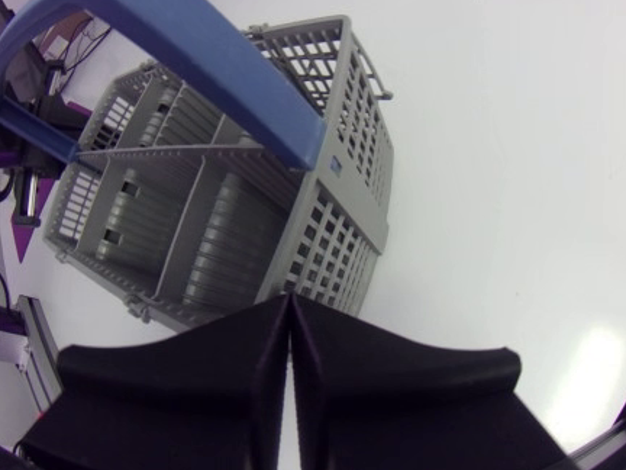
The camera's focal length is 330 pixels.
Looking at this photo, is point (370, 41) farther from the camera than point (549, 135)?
Yes

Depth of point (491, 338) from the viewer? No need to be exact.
It's roughly 171 mm from the lens.

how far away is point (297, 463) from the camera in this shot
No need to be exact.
Somewhere near 189 mm.

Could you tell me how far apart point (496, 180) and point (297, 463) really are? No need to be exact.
Around 235 mm, point to point.

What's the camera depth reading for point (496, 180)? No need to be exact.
Approximately 196 mm.

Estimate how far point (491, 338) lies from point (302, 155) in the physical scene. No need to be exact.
Somewhere around 156 mm.

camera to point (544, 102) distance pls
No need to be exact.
Somewhere near 192 mm.

